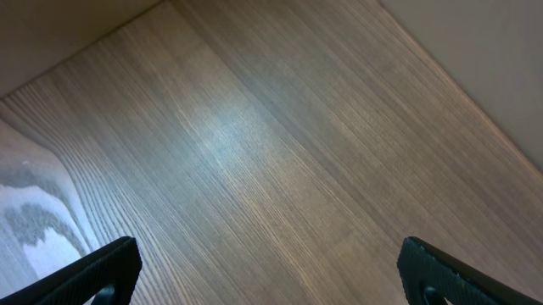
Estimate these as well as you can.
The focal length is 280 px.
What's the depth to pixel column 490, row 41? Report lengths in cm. Pixel column 490, row 41 lies at roughly 36.6 cm from the camera.
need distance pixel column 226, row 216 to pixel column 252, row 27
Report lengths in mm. The 3D distance between pixel column 226, row 216 and pixel column 252, row 27 comes to 306 mm.
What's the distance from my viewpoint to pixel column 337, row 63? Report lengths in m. The depth of pixel column 337, row 63 is 0.444 m.
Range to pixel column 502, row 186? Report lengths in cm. Looking through the camera, pixel column 502, row 186 is about 40.6 cm away.
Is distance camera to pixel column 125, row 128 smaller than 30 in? yes
